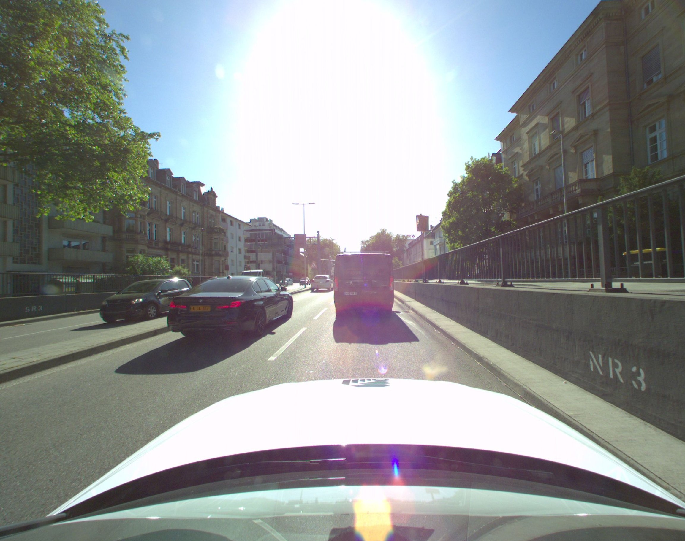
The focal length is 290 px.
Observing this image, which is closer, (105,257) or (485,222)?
(485,222)

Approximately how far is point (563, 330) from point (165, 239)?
156 ft

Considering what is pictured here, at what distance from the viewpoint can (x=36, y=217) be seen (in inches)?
1031

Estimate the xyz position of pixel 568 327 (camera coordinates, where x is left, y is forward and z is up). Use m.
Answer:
(-2.71, 3.26, -0.67)

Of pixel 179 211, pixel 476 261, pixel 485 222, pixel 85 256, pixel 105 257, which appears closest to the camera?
pixel 476 261

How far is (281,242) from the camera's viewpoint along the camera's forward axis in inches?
1587

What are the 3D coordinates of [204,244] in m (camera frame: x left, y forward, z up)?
(23.39, 51.20, 4.48)

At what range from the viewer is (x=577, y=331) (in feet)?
10.1

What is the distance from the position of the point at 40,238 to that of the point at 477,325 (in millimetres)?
35146

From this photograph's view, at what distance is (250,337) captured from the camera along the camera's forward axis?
21.6 ft

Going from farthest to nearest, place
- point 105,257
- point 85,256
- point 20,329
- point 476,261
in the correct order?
point 105,257, point 85,256, point 20,329, point 476,261

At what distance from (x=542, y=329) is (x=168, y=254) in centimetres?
4658

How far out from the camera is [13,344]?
7863mm

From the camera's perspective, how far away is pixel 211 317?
576 centimetres

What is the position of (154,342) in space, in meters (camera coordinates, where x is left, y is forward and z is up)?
(3.79, 6.18, -1.46)

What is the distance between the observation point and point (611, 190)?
16.2 metres

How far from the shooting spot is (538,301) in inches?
150

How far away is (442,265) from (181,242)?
46292 millimetres

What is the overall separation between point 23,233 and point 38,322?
18497mm

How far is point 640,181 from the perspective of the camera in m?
13.7

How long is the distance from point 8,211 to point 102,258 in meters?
8.13

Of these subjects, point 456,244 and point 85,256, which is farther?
point 456,244
